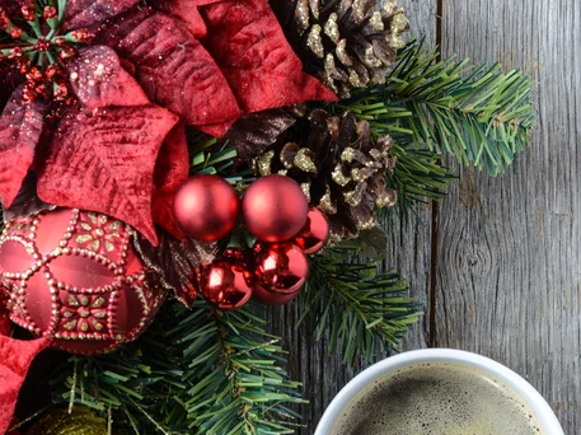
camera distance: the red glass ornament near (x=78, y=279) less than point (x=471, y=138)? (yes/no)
Yes.

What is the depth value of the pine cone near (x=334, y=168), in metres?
The camera is 0.452 metres from the pine cone near (x=334, y=168).

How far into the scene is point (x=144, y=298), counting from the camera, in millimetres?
It's about 436 millimetres away.

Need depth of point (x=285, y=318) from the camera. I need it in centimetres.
The depth is 54.7 centimetres.

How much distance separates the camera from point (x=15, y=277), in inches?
I'd say 17.0 inches.

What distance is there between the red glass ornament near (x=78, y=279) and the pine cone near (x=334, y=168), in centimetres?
Somewhere around 9.7 centimetres.

